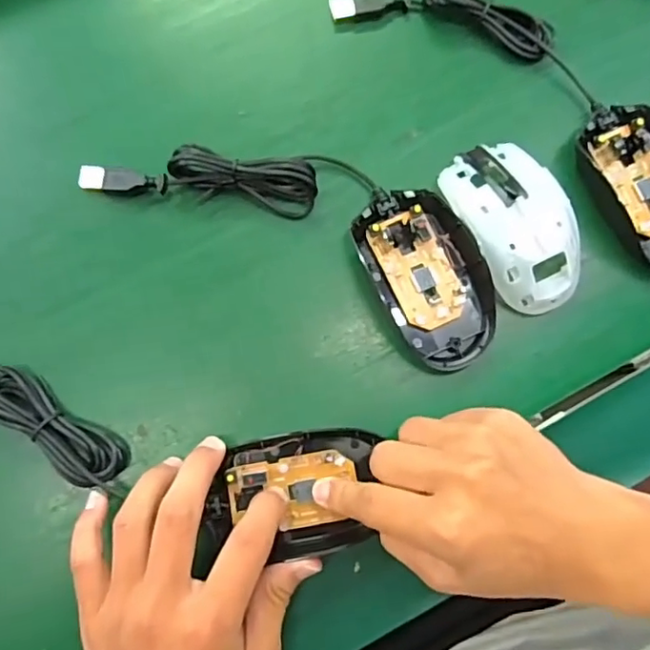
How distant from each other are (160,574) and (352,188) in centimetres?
22.7

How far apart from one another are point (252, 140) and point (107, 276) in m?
0.116

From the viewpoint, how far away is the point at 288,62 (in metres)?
0.359

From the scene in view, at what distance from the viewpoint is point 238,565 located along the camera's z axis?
0.258 meters

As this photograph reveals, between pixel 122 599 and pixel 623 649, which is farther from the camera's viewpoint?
pixel 623 649

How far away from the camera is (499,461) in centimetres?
25.4

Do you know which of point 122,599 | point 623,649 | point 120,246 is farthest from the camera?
point 623,649

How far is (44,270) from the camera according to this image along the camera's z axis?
332 millimetres

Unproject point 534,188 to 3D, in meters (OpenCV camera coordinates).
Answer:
(0.117, -0.077, 0.326)

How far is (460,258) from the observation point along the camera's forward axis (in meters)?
0.336

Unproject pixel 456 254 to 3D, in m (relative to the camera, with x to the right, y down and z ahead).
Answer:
(0.076, -0.040, 0.336)

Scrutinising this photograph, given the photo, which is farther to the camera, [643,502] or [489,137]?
[489,137]

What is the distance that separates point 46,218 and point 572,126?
1.048 feet

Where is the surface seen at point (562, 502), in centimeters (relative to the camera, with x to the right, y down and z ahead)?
(10.5, 7.9, 25.7)

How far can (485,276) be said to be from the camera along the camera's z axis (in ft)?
1.064

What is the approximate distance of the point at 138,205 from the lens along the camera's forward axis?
0.336 m

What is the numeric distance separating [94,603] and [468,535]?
17.2 cm

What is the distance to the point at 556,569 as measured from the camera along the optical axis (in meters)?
0.253

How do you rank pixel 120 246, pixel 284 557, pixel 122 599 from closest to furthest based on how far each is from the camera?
pixel 122 599 < pixel 284 557 < pixel 120 246

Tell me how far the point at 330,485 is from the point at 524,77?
0.900 ft

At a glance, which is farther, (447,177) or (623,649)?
(623,649)

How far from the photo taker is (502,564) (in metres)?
0.245

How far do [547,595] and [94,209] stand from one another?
30.7cm
